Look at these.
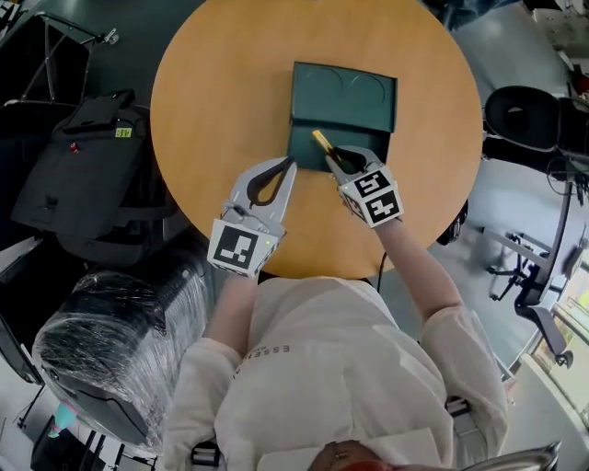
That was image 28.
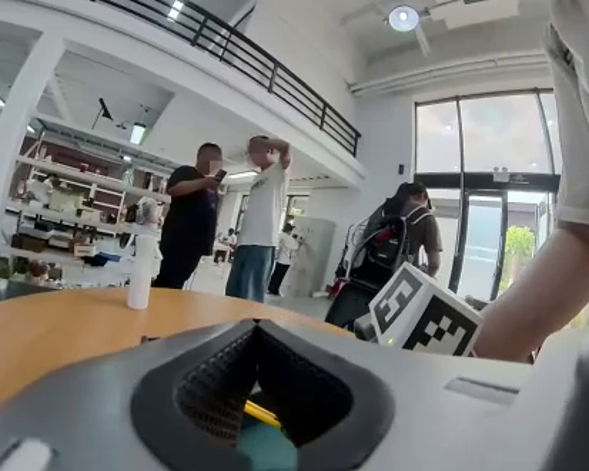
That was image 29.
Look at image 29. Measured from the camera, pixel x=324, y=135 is 3.31 m away.
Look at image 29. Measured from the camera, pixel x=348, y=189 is 4.70 m away.
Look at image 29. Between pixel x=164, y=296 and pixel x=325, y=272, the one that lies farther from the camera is pixel x=325, y=272.
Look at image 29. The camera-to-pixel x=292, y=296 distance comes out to 4.68 m.
